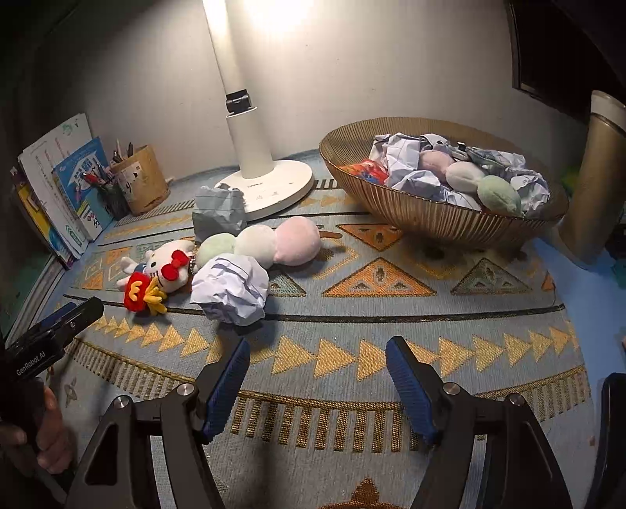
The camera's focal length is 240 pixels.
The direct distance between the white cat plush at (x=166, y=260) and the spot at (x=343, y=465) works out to 21 centimetres.
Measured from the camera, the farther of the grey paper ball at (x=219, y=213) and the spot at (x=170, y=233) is the spot at (x=170, y=233).
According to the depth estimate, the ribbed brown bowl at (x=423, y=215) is 14 centimetres from the camera.
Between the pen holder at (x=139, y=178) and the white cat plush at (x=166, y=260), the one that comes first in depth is the white cat plush.
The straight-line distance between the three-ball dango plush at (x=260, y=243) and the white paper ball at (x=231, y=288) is 6 centimetres.
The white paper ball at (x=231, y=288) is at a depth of 14 centimetres.
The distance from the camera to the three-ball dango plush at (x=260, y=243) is 19 centimetres.
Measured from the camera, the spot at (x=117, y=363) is 16 centimetres away.
